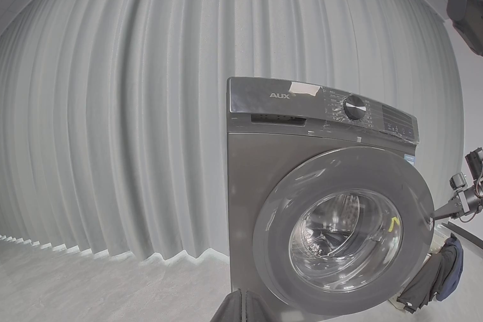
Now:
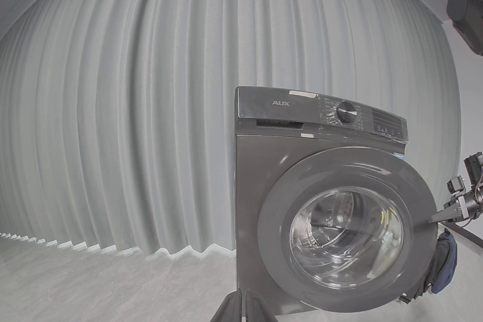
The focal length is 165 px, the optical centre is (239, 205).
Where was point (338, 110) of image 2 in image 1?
[345, 105]
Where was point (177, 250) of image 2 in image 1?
[171, 255]
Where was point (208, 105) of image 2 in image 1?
[202, 102]
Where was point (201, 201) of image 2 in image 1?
[196, 204]
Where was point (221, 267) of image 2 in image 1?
[217, 274]
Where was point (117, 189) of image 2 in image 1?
[108, 191]
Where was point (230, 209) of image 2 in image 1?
[226, 212]
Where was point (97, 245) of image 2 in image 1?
[89, 250]
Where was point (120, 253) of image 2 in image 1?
[113, 258]
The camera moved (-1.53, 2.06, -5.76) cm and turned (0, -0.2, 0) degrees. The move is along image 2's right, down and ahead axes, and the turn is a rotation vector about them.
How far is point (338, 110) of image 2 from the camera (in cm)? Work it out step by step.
Match in image 1: (345, 105)
Lens distortion: too large to triangulate
Depth ≈ 36.0 cm
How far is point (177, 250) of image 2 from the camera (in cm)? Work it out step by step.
Match in image 1: (171, 255)
Lens distortion: small
With the camera's turn undone = (171, 255) rotated by (0, 0.2, 0) degrees = (172, 255)
Disparity in x = 172 − 177 = -5 px, too small to triangulate
Depth ≈ 109.4 cm
